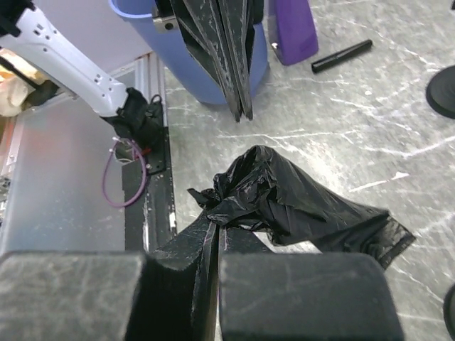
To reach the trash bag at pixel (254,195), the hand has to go right.
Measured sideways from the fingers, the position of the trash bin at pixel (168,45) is 0.106 m left.
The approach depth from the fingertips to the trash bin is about 0.376 m.
